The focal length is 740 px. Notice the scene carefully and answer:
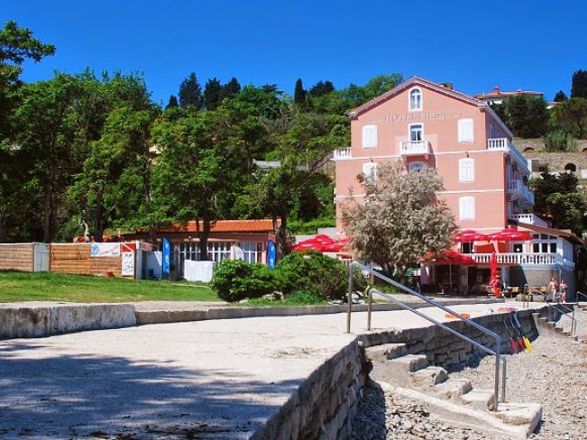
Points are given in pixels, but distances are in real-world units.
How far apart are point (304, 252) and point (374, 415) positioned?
40.6 feet

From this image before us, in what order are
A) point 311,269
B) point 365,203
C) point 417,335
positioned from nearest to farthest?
point 417,335, point 311,269, point 365,203

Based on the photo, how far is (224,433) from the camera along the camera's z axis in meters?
3.26

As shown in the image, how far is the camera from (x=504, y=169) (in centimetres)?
4222

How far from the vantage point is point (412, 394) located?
893 cm

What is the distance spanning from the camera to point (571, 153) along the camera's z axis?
7269 centimetres

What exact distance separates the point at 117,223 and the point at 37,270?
31.7ft

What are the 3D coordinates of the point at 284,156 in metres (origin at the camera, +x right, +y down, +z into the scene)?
(-0.47, -3.47, 40.56)

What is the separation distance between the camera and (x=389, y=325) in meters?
12.9

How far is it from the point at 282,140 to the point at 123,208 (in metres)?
9.86

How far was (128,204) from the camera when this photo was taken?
41209 millimetres

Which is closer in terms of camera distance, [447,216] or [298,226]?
[447,216]

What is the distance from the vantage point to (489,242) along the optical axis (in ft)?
127

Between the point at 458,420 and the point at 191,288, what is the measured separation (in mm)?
17999

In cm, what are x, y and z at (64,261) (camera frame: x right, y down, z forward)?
(-1058, 196, 3450)

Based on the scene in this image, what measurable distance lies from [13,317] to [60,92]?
3061 centimetres

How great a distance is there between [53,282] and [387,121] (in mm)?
27383

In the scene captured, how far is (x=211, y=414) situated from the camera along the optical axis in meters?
3.79

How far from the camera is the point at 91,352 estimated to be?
6907mm

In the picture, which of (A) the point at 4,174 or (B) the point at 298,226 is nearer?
(A) the point at 4,174

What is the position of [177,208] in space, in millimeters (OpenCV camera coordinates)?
(-5842, -550, 37426)

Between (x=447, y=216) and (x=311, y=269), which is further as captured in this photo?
(x=447, y=216)

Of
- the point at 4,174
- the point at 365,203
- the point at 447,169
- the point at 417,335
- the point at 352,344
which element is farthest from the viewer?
the point at 447,169
